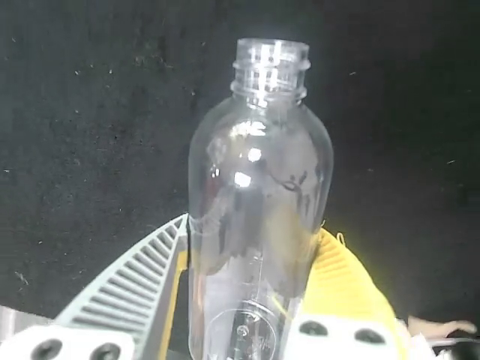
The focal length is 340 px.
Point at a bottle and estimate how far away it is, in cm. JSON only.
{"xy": [260, 157], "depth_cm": 9.0}
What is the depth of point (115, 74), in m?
0.183
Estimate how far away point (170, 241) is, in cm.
11.1
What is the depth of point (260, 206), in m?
0.092
